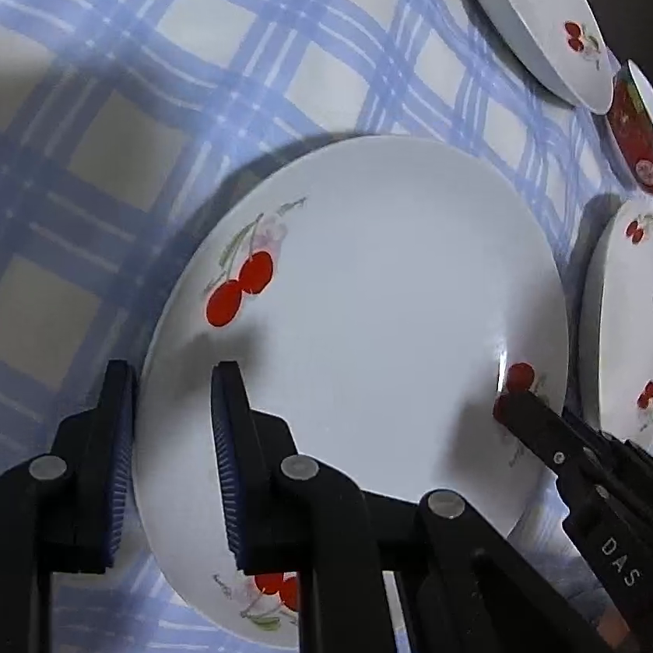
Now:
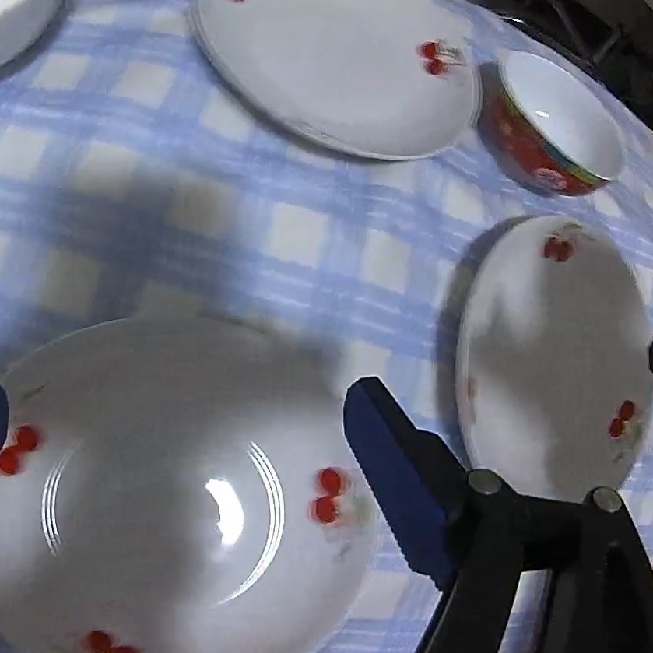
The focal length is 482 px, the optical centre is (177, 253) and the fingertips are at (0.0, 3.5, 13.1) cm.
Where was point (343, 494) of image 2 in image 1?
[527, 391]
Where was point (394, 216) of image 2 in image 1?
[560, 152]
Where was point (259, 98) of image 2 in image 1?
out of view
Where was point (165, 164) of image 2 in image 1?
[418, 15]
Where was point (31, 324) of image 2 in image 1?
[288, 128]
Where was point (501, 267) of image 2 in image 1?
[614, 230]
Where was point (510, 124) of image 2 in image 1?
[630, 115]
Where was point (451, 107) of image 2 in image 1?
[594, 81]
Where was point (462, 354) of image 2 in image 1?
[590, 301]
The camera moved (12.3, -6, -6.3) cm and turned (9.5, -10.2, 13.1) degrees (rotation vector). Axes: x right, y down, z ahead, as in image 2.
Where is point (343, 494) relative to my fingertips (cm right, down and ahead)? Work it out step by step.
Same point in image 1: (527, 391)
Lens distortion: too large to triangulate
Estimated depth ~ 19.0 cm
Right of the camera ~ 7.6 cm
Down from the camera ~ 11.0 cm
Offset = (right, down, depth) - fingertips = (7.6, 11.0, 19.0) - (0.0, 3.5, 13.1) = (7.6, 7.5, 5.9) cm
Would the fingertips close on that exact spot? no
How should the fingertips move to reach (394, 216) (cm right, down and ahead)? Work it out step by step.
Same point in image 1: (560, 152)
Lens distortion: too large to triangulate
Estimated depth ~ 24.1 cm
Right of the camera ~ 11.7 cm
Down from the camera ~ -2.0 cm
Offset = (right, down, depth) - fingertips = (11.7, -2.0, 24.1) - (0.0, 3.5, 13.1) = (11.7, -5.5, 11.0) cm
Would the fingertips close on that exact spot? no
